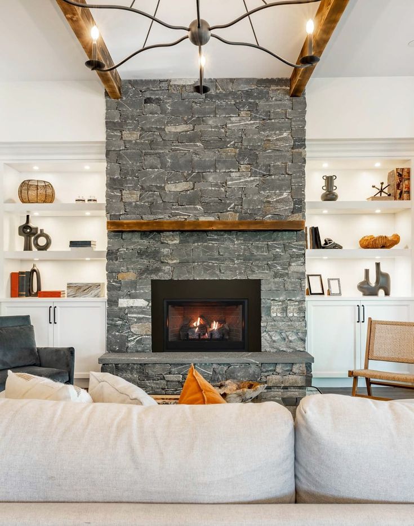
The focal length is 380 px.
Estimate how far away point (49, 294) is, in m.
3.906
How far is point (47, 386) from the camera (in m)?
1.146
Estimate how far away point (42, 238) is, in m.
4.109
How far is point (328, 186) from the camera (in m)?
3.973
